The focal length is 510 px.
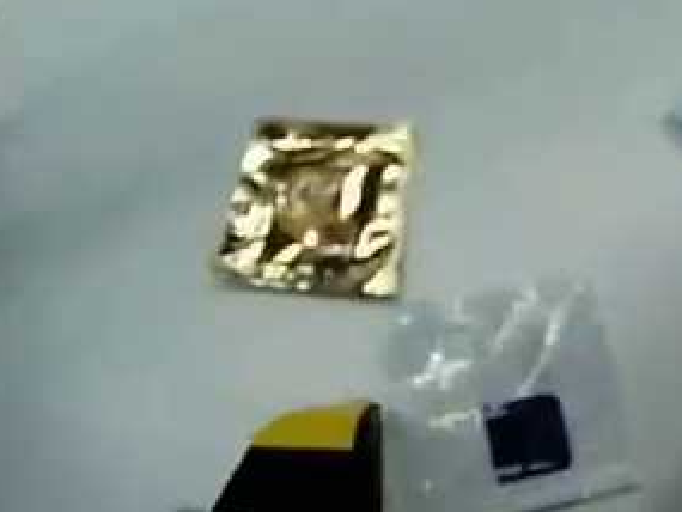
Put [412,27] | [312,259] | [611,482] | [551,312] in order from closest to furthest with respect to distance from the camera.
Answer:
[611,482], [551,312], [312,259], [412,27]

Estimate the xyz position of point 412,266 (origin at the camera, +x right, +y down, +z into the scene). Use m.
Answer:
(0.022, 0.003, 0.154)

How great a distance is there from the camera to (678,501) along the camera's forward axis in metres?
0.10

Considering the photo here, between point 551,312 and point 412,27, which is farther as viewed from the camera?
point 412,27

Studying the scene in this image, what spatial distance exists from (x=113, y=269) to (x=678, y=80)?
23.1 cm

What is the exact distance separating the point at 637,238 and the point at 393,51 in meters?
0.12

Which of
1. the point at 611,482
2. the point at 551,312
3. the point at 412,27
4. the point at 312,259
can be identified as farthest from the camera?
the point at 412,27

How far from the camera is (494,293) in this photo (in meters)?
0.14

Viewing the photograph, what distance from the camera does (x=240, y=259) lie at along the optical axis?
0.557 ft

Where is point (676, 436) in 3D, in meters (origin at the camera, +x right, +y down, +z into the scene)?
(0.086, 0.054, 0.112)

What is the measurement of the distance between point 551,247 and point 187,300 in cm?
12.1

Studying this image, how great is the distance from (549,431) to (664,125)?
11.6cm

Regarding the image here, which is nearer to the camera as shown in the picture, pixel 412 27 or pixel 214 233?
pixel 214 233

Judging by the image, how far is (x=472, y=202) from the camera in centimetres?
15.7

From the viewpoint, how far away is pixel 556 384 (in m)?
0.13

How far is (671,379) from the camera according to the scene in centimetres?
11.8

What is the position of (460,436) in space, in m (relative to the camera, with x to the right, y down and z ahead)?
(0.029, 0.049, 0.130)

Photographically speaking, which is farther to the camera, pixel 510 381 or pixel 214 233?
pixel 214 233

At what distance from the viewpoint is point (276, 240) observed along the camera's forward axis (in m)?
0.17

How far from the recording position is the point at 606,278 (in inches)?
5.34

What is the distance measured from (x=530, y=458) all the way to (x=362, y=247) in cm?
8.0

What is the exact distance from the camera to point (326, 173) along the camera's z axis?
175 millimetres

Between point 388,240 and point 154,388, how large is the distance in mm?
94
